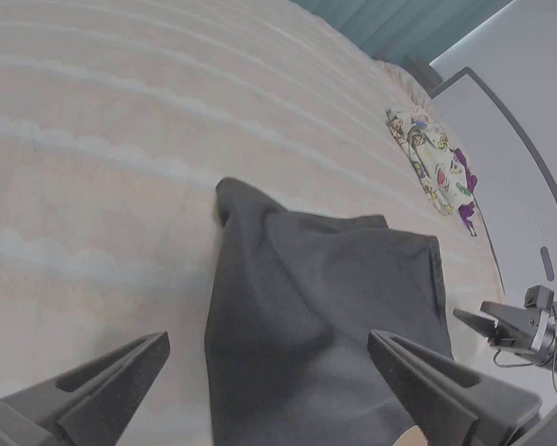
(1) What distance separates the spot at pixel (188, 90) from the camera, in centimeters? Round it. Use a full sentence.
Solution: In this image, the depth of the spot at pixel (188, 90) is roughly 18 centimeters.
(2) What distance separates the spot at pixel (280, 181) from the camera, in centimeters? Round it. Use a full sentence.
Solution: In this image, the depth of the spot at pixel (280, 181) is roughly 20 centimeters.
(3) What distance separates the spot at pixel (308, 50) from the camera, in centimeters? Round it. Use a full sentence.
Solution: In this image, the depth of the spot at pixel (308, 50) is roughly 44 centimeters.
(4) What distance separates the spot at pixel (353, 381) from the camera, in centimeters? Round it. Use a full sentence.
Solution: In this image, the depth of the spot at pixel (353, 381) is roughly 13 centimeters.
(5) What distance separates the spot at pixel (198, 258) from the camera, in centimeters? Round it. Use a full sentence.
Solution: In this image, the depth of the spot at pixel (198, 258) is roughly 13 centimeters.
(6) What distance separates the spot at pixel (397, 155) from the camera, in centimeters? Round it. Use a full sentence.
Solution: In this image, the depth of the spot at pixel (397, 155) is roughly 43 centimeters.
